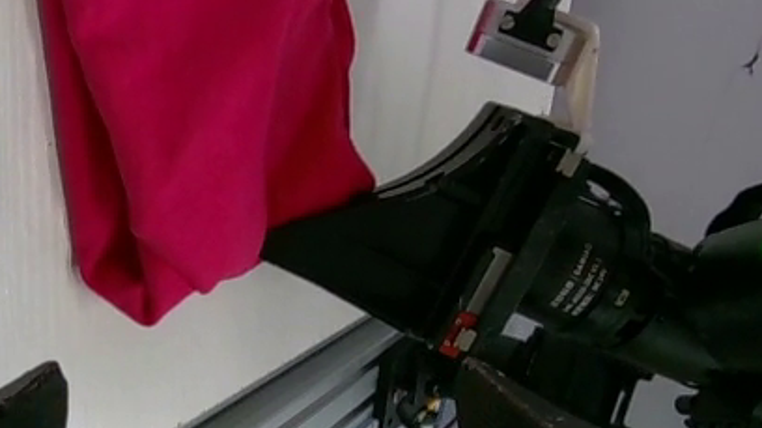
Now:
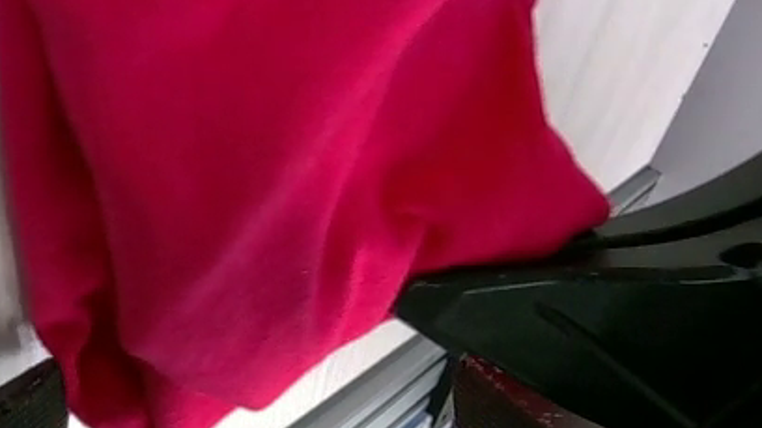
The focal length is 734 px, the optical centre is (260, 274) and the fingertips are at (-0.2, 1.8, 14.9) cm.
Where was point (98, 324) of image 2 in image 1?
[115, 230]
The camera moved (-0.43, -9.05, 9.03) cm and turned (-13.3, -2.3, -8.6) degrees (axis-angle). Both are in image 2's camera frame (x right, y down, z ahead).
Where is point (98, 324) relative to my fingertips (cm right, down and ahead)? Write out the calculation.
Match in image 1: (115, 230)
Lens distortion: small
With the camera's turn undone = (115, 230) rotated by (13.3, 2.3, 8.6) degrees = (161, 35)
Parallax in y = 35 - 324 = -289 px
Pixels from centre = 35 - 274 = -239 px
Depth = (focal length * move down - pixels from centre * move ahead) / parallax = (734 * (-9.05) - (-239) * 9.03) / (-289) = (-6642.7 - (-2158.17)) / (-289) = -4484.53 / (-289) = 15.5 cm
Right of the camera = (x - centre x) * depth / focal length = (98 - 260) * 15.5 / 734 = -3.4 cm
Down from the camera = (y - centre y) * depth / focal length = (324 - 274) * 15.5 / 734 = 1.1 cm
Offset = (right, down, depth) - fingertips = (-3.4, 1.1, 15.5) - (-0.2, 1.8, 14.9) = (-3.2, -0.7, 0.6) cm
Between the fingers? maybe
